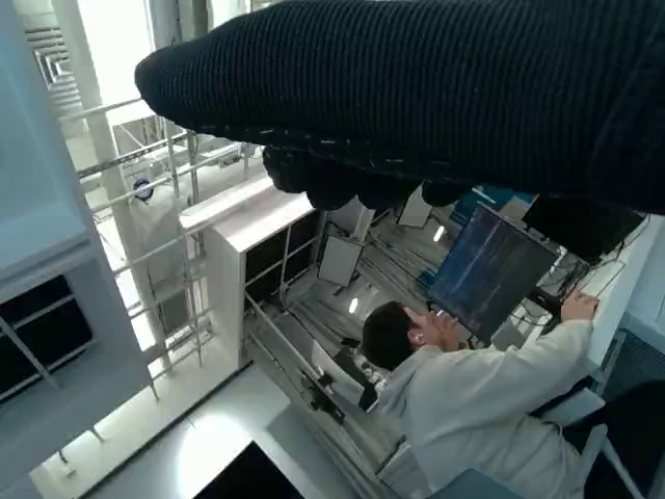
Point (213, 56) is at a depth of 3.0 inches.
Seen from the camera, point (396, 388) lies at a depth of 42.0 inches.
The depth of point (407, 414) is 41.0 inches.
Straight-line distance, point (407, 414) to point (396, 388): 2.6 inches.
Point (256, 36) and point (538, 375) sit about 39.8 inches from each other.
distance from point (470, 360) to point (401, 392) is roughly 7.9 inches
Of the two, point (401, 392) and point (256, 36), the one nearest the camera is point (256, 36).
